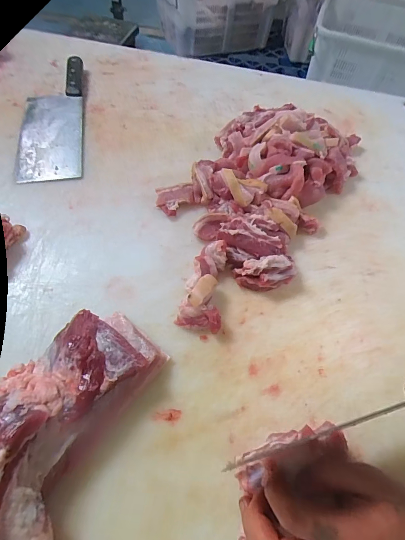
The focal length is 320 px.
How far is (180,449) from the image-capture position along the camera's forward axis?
1.017 ft

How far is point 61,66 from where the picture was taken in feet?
2.332

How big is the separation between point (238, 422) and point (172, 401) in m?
0.071

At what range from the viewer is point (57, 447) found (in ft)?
0.904

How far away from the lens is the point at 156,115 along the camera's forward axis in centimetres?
61.0

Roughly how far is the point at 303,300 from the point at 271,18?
213.8cm

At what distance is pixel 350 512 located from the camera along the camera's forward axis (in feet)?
0.762

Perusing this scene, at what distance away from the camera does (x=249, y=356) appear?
366mm

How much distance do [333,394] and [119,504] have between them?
238 mm

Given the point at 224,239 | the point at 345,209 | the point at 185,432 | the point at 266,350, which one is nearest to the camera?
the point at 185,432

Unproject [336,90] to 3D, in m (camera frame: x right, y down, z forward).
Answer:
(0.302, -0.405, 0.714)

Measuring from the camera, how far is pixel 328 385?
0.354 m

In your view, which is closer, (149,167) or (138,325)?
(138,325)

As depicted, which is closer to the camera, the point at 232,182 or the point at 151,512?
the point at 151,512

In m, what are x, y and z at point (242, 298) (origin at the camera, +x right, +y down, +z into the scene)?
(0.051, 0.037, 0.406)

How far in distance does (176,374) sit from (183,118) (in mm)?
489

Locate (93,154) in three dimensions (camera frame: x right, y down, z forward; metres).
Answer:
(-0.184, -0.195, 0.532)

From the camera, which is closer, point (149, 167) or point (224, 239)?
point (224, 239)

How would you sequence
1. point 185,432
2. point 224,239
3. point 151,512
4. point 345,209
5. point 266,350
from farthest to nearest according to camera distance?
point 345,209, point 224,239, point 266,350, point 185,432, point 151,512

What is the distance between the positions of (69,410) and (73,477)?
2.36 inches

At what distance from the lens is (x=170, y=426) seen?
0.320 m

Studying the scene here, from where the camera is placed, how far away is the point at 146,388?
0.333 metres

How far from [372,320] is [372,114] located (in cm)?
49.3
